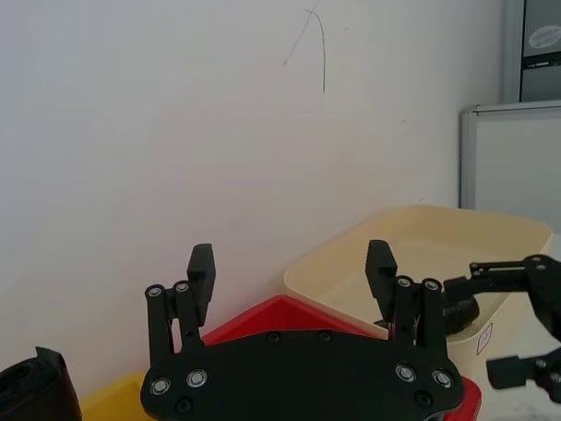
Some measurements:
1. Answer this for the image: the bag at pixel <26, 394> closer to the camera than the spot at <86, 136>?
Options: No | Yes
Yes
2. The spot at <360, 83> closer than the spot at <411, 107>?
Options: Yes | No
Yes
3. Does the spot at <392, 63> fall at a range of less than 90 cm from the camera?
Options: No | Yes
Yes
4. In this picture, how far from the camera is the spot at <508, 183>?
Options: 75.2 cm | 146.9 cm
75.2 cm
